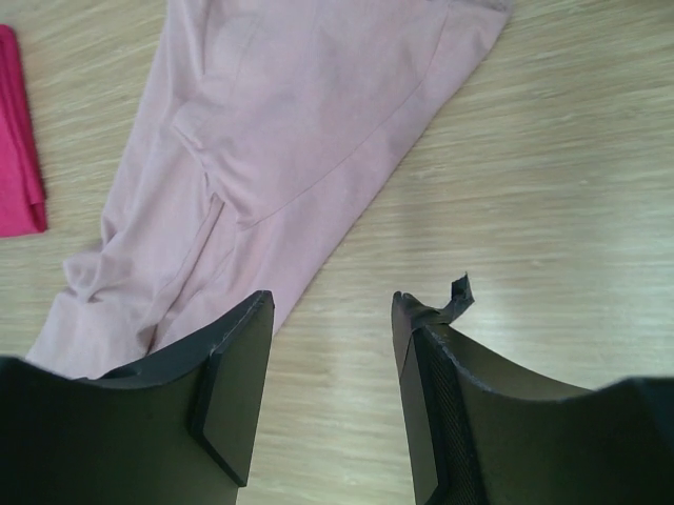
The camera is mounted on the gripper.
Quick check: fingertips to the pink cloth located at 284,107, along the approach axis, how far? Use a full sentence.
The along-axis distance from the fingertips to the pink cloth located at 284,107 works out to 0.217 metres.
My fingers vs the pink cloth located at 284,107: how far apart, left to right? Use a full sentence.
The TCP must translate sideways to align with the pink cloth located at 284,107, by 0.041 metres left.
